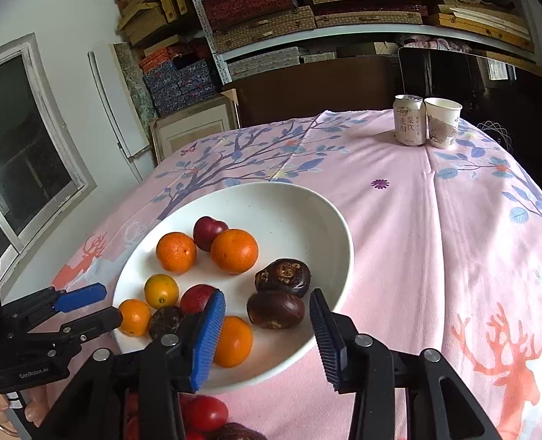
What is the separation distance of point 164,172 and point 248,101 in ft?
2.67

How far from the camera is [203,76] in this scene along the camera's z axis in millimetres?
1236

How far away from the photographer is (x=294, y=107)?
1138 mm

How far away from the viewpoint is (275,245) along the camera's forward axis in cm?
25.6

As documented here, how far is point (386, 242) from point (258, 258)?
135 millimetres

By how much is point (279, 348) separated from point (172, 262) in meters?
0.14

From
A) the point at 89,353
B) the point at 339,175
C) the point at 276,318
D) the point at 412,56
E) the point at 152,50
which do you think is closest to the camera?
the point at 276,318

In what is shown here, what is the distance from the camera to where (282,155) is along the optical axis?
46.4 cm

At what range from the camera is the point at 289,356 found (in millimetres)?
131

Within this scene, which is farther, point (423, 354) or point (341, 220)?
point (341, 220)

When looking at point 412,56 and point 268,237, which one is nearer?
point 268,237

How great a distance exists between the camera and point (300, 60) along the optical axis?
1.05 m

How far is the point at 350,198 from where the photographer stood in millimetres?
298

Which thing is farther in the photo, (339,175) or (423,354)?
(339,175)

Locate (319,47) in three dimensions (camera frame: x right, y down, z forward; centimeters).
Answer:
(26.1, -93.7, 102.8)

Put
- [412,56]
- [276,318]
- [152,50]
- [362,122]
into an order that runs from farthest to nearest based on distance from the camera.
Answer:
[152,50] > [412,56] > [362,122] > [276,318]

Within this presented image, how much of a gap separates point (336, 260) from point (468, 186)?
239 millimetres

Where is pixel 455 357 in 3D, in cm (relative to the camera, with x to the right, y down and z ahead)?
(13.7, 9.8, 11.3)

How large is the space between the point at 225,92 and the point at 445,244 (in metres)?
1.27

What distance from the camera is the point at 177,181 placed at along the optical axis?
51.2 cm

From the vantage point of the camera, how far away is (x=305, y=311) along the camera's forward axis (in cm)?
17.5

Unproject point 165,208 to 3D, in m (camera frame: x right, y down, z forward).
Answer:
(-0.196, -0.023, 0.417)

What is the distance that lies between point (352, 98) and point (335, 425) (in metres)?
1.21
